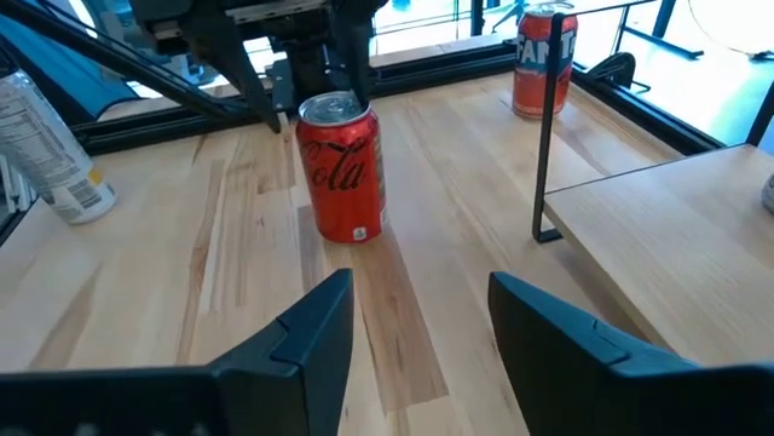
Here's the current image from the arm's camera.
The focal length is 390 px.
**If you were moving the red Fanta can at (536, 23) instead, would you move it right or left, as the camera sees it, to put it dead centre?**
Left

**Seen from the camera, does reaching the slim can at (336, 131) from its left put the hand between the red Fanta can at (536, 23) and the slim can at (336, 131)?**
No

